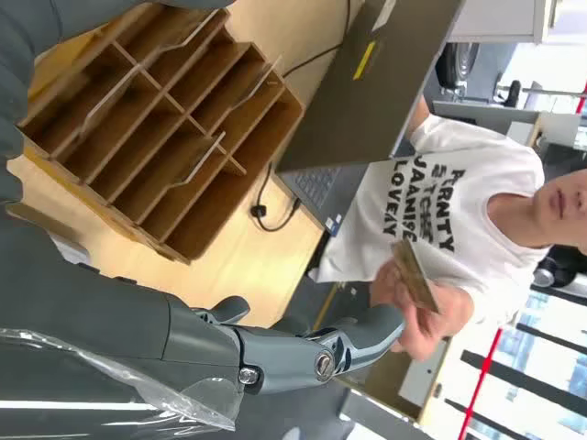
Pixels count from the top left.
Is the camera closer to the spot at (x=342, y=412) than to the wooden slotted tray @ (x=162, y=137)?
Nope.
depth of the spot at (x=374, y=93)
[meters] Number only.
0.484
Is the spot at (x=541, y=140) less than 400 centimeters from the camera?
Yep.
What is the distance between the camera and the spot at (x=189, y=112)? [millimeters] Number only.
338
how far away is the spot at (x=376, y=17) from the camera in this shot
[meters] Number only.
0.599
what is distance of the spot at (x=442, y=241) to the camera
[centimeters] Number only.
86.1
